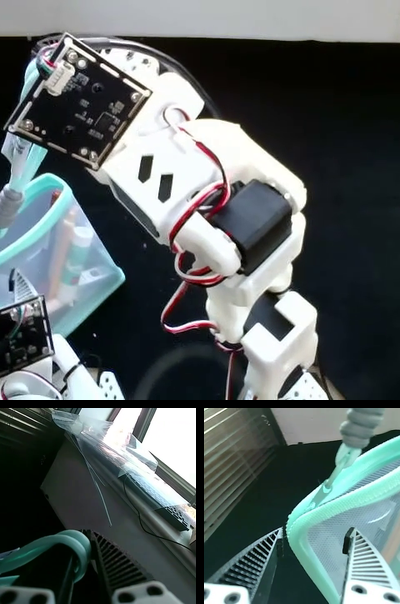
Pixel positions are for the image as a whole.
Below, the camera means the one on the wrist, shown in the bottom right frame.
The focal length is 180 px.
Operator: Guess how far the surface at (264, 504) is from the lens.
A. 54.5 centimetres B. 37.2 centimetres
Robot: A. 54.5 centimetres
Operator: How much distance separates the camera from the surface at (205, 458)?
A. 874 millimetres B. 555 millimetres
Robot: B. 555 millimetres
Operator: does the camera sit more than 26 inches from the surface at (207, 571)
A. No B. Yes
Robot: A. No
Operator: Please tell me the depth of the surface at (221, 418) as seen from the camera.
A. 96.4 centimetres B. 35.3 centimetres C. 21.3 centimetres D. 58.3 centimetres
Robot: D. 58.3 centimetres
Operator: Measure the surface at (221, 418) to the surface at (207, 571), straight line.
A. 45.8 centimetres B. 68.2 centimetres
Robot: A. 45.8 centimetres
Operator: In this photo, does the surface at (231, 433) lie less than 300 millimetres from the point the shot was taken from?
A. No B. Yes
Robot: A. No
